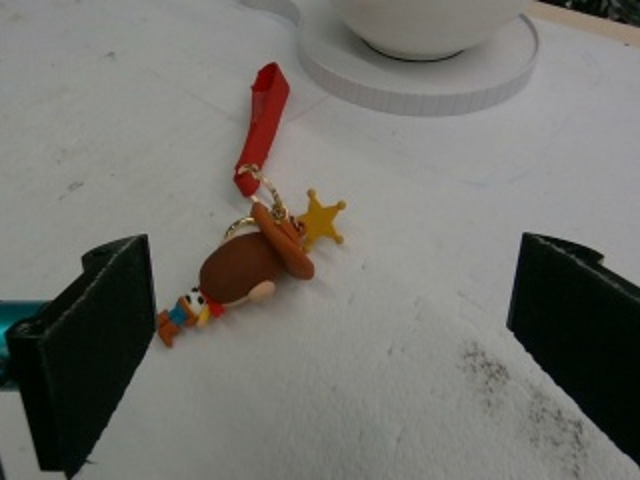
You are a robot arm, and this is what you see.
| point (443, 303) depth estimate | 0.190 metres |
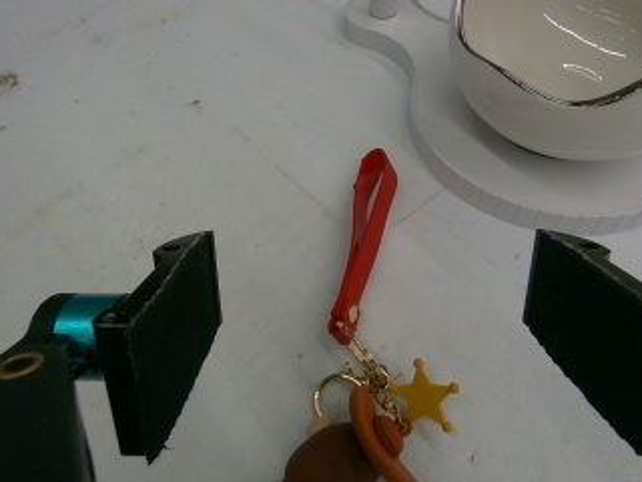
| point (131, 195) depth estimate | 0.256 metres |
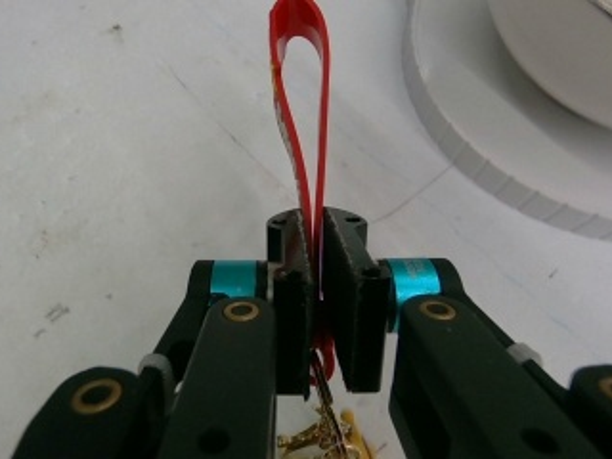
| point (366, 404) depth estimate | 0.139 metres |
